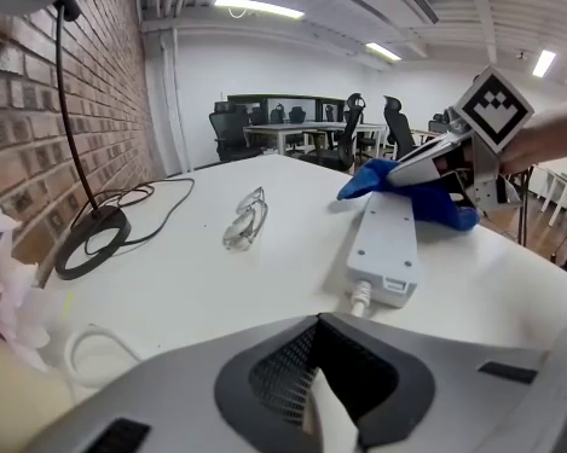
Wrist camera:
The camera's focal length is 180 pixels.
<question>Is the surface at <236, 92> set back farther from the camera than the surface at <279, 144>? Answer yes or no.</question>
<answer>yes</answer>
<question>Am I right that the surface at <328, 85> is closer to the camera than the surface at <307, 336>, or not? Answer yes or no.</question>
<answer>no</answer>
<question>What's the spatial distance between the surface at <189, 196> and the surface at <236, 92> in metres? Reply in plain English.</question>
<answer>Roughly 3.71 m.</answer>
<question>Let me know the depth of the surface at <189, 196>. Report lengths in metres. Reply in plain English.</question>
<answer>0.36 m, roughly.</answer>
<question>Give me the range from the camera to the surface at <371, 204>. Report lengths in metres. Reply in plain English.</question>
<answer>0.20 m from the camera.</answer>
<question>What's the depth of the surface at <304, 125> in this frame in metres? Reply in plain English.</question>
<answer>2.44 m, roughly.</answer>
